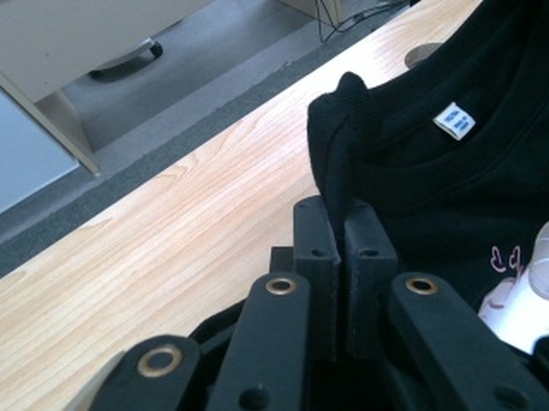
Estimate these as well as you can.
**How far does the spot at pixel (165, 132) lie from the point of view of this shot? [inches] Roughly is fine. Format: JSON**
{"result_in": 57}

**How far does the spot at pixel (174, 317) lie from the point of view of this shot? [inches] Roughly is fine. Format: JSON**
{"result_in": 10}

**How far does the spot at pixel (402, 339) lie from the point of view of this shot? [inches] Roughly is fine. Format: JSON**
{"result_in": 3}

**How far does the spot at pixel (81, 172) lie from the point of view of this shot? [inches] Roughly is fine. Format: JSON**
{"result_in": 56}

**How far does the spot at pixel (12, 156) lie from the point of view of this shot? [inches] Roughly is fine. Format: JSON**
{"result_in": 50}

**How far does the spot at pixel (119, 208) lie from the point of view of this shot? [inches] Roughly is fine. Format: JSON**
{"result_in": 14}

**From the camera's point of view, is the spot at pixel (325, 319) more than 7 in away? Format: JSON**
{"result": false}

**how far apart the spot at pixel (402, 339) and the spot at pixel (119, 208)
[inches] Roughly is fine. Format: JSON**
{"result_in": 13}

